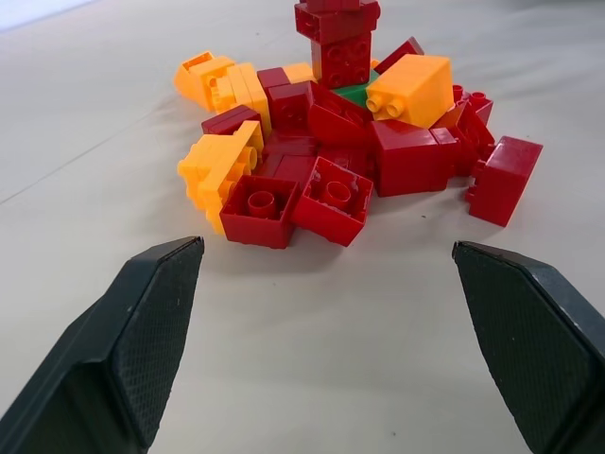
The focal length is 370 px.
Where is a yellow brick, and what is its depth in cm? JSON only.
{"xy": [412, 94], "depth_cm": 17.8}
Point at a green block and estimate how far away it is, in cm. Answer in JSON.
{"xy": [355, 94], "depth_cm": 21.2}
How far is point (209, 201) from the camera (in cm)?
17.1
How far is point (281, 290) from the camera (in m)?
0.163
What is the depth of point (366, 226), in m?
0.189
